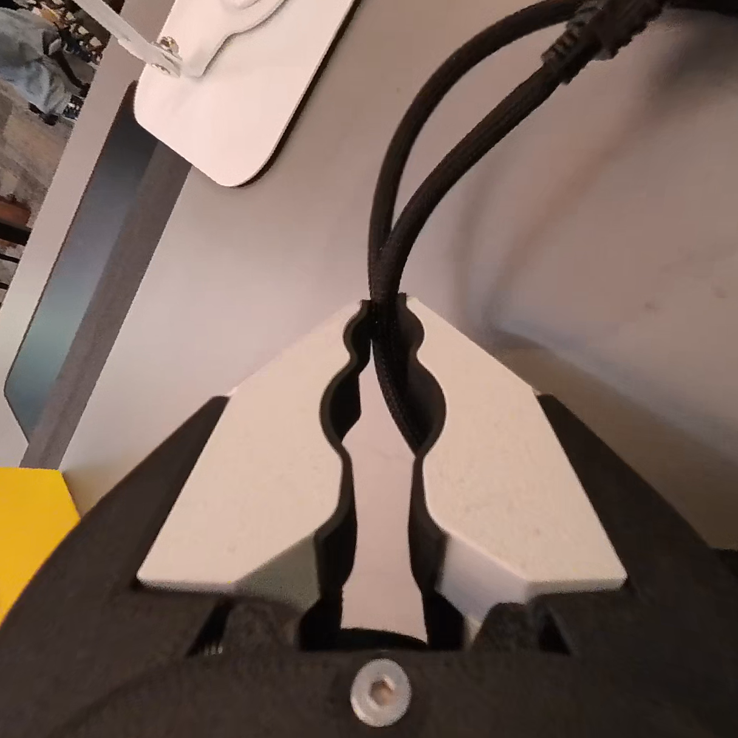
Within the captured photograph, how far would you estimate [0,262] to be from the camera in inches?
94.08

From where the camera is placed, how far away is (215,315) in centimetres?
25.1

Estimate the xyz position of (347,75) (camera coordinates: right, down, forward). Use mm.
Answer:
(-10, -136, 220)

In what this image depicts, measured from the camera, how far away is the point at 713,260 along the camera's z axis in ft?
0.422

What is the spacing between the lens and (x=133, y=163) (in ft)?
1.063

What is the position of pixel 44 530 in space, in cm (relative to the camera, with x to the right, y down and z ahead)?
(-17.2, 8.4, 27.1)

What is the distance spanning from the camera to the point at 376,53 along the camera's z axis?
0.211m

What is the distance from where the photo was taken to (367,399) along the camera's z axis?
0.189 meters

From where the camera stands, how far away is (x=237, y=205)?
0.831 ft

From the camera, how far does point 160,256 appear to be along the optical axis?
28.9 centimetres

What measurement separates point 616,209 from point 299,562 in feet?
0.449

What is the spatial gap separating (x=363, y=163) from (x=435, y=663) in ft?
0.643

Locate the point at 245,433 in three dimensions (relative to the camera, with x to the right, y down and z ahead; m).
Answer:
(-0.022, 0.011, 0.088)

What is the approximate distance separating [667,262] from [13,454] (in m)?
0.418

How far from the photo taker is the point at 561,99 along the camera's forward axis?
15.9 cm

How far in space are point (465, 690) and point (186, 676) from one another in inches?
1.12
